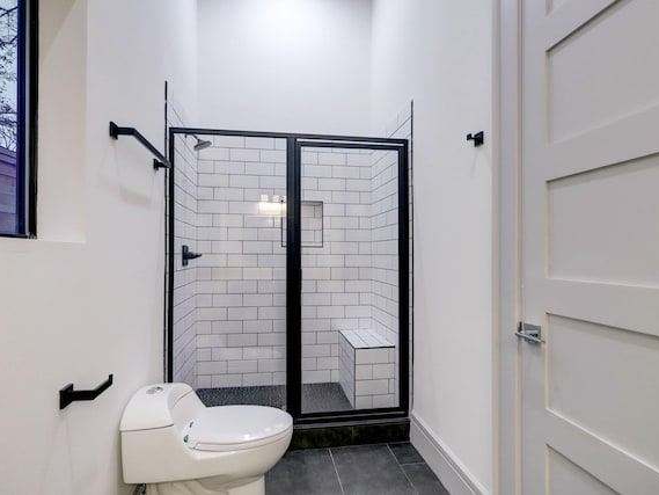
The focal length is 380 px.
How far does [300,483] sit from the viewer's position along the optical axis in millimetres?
1977

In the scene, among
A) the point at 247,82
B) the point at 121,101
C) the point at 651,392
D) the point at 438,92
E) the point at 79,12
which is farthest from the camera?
the point at 247,82

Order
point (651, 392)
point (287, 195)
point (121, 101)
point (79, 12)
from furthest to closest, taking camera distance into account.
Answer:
point (287, 195) → point (121, 101) → point (79, 12) → point (651, 392)

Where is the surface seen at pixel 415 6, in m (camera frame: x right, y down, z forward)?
(0.56, -1.58, 2.49)

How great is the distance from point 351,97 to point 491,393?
2.83m

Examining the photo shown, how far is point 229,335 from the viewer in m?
2.72

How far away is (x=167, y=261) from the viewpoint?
90.5 inches

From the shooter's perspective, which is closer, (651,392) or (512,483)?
(651,392)

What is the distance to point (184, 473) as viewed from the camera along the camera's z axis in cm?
147

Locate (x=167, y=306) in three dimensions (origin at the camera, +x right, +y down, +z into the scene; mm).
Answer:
(-979, 357, 2298)

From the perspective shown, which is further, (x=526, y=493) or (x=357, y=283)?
(x=357, y=283)

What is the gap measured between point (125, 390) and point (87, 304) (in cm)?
54

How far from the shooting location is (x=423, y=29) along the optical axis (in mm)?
2331

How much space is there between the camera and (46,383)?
98cm

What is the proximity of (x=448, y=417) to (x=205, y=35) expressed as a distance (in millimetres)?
3458

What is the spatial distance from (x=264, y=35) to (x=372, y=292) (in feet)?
8.11

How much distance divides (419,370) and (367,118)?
230cm

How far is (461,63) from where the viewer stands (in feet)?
6.06

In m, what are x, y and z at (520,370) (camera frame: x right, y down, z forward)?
(0.63, 0.41, 1.25)

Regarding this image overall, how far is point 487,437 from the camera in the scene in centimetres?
159

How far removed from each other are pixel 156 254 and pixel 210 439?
1.00 metres

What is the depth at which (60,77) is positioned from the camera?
114 cm

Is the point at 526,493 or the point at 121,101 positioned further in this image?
the point at 121,101
